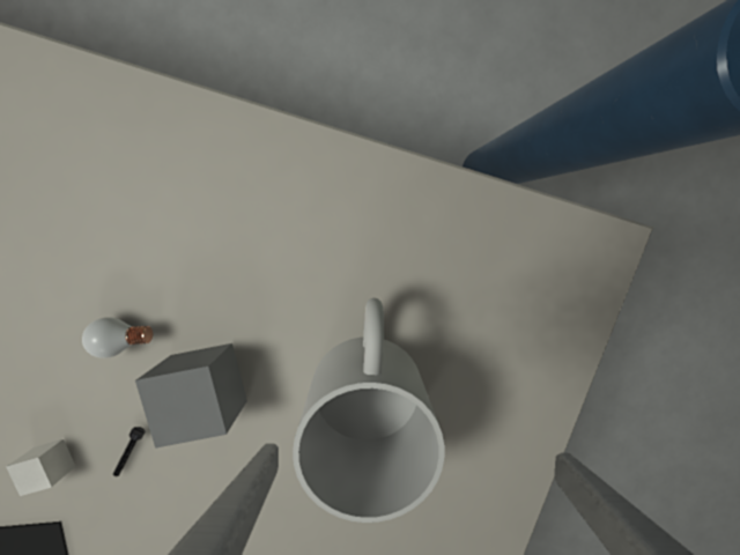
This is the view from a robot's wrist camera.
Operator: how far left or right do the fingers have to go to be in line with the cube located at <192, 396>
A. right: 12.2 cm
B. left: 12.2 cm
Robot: B
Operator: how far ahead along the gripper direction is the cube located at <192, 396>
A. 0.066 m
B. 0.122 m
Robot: B
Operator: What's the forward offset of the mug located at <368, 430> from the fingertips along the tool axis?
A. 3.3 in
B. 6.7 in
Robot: B
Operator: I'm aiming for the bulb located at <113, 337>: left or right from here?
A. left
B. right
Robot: A
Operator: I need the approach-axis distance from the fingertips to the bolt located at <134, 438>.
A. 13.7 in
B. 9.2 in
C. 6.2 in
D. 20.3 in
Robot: C
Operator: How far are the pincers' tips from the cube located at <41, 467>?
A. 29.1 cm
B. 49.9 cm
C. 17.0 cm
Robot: A
